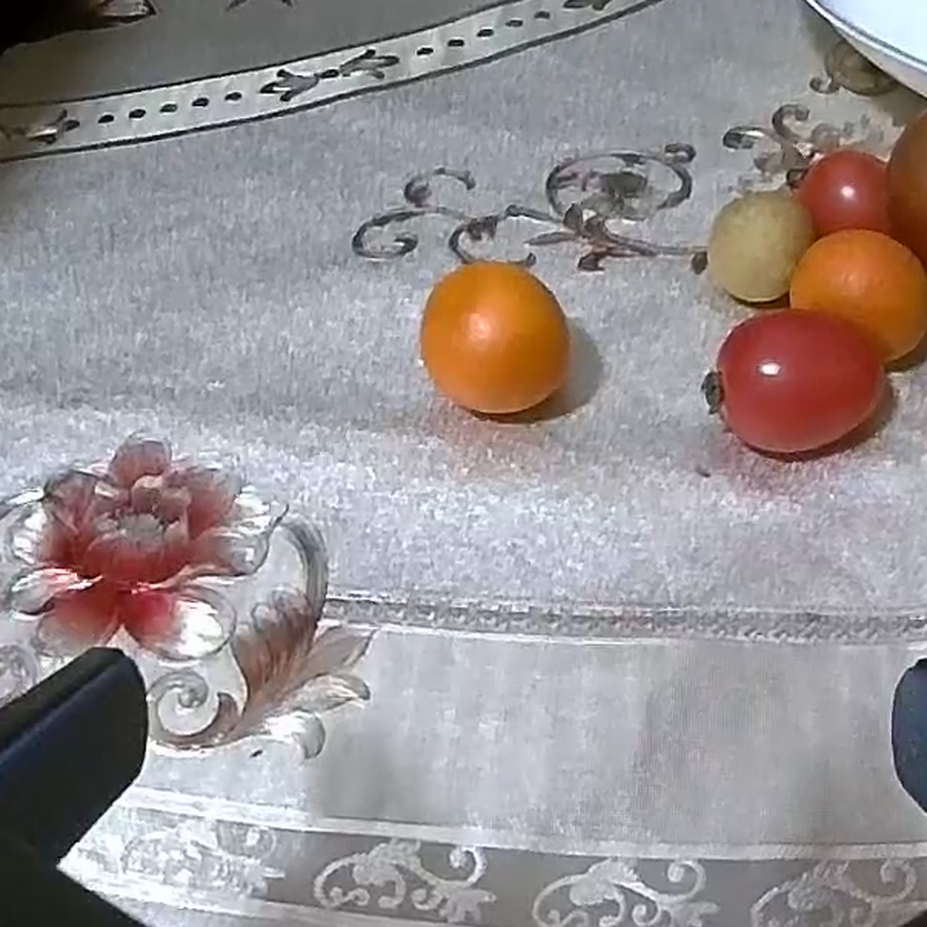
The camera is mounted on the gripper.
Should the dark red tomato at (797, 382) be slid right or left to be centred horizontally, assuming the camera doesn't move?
left
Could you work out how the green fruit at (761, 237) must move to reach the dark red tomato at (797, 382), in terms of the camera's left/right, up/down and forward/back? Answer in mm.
right by 0 / down by 33 / back by 31
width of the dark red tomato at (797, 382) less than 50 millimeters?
yes
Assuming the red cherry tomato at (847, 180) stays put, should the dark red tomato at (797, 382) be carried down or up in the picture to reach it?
up
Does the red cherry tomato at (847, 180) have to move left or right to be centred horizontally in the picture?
left
